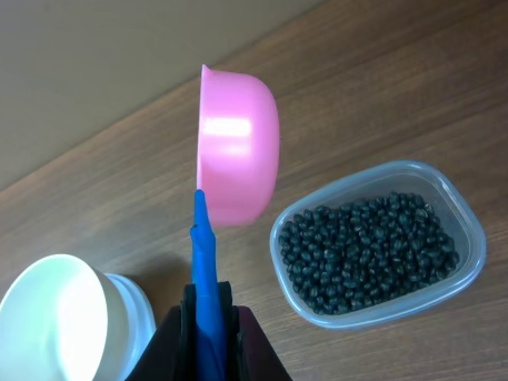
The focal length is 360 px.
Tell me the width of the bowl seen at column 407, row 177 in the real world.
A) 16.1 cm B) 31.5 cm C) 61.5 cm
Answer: A)
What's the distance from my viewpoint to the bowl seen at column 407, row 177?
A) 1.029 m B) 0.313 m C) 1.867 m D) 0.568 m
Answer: B)
